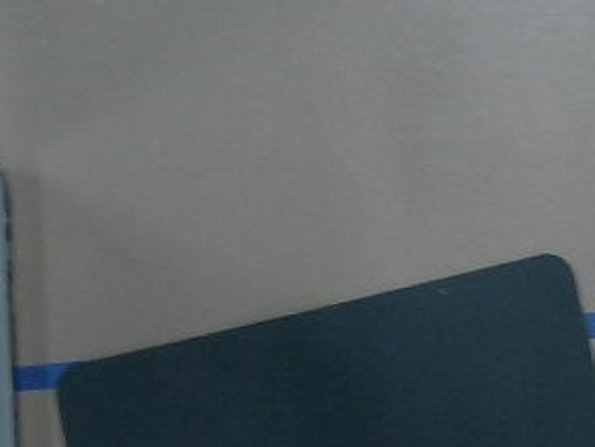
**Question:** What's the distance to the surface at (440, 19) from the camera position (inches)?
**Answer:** 14.7 in

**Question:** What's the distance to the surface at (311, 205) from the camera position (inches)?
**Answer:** 14.8 in

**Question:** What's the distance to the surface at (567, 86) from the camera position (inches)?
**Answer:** 14.2 in

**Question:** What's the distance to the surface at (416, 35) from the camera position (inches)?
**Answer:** 14.7 in

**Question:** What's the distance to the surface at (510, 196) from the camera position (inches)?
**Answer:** 14.2 in

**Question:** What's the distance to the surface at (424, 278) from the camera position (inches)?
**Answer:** 14.3 in

